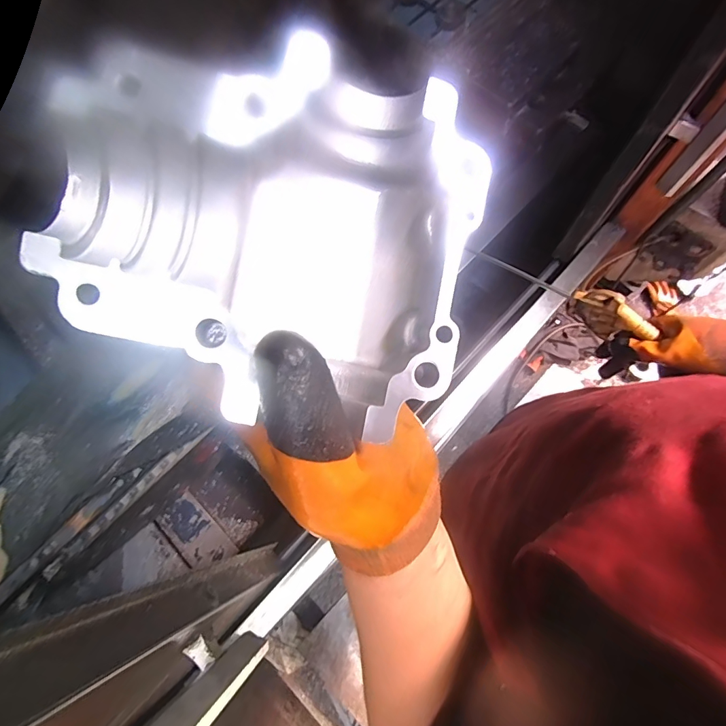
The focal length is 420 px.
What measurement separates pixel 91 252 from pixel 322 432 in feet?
0.347

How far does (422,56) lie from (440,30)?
0.262 ft

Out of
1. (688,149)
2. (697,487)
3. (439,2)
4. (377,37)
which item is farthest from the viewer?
(439,2)

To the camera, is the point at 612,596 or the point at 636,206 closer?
the point at 612,596

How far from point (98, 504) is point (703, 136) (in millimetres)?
1281

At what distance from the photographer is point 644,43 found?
4.580ft

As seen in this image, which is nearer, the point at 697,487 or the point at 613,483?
the point at 697,487

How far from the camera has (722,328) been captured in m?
0.435

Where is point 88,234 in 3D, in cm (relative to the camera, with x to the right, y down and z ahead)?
(-9.8, -4.6, 15.2)

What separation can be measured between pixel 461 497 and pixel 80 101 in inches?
21.67

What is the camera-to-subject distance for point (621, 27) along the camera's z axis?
1390 mm

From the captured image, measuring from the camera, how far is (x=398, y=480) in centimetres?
17.9

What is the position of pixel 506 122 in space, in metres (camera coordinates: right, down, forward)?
(0.285, -0.477, 0.842)

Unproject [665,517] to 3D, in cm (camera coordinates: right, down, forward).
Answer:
(16.9, 8.6, 23.7)

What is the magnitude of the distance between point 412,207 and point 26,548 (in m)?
1.126

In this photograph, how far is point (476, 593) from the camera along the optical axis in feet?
1.197

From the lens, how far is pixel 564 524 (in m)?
0.274

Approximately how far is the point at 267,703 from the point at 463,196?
1.520 metres

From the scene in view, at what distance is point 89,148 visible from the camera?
143 millimetres

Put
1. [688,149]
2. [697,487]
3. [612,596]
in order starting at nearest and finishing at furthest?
[612,596], [697,487], [688,149]

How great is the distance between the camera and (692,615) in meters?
0.184

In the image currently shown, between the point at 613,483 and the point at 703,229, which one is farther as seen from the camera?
the point at 703,229

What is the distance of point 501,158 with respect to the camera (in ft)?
2.907
